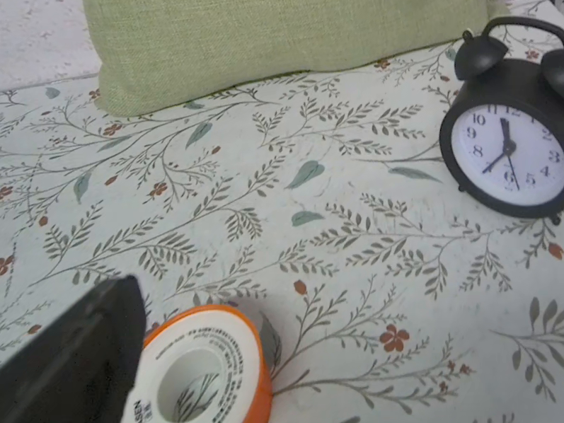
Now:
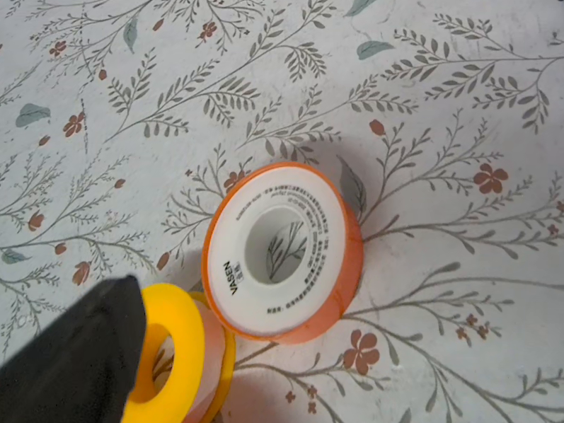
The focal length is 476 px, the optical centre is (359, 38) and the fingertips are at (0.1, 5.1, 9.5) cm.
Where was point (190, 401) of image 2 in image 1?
out of view
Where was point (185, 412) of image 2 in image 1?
out of view
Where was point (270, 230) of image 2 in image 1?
[184, 380]
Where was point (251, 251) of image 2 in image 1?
[163, 395]
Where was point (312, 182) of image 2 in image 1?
[236, 325]
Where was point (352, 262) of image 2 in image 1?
[259, 413]
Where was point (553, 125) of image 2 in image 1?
[449, 293]
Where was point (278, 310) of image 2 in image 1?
out of view
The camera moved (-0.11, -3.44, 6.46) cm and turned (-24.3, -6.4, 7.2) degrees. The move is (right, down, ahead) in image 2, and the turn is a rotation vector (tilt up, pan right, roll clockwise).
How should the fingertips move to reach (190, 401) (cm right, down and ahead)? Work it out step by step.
Match in image 1: out of view, so can't triangulate
Depth: about 19.5 cm
Right of the camera: about -7.0 cm
Down from the camera: about 13.9 cm
Offset = (right, down, depth) - fingertips = (-7.0, 13.9, 19.5) - (0.1, 5.1, 9.5) = (-7.1, 8.8, 10.0) cm
Would closing now pinch that exact spot? no
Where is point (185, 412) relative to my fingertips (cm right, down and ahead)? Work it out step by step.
Match in image 1: out of view, so can't triangulate
Depth: about 19.3 cm
Right of the camera: about -7.1 cm
Down from the camera: about 14.2 cm
Offset = (right, down, depth) - fingertips = (-7.1, 14.2, 19.3) - (0.1, 5.1, 9.5) = (-7.2, 9.1, 9.8) cm
Would closing now pinch that exact spot? no
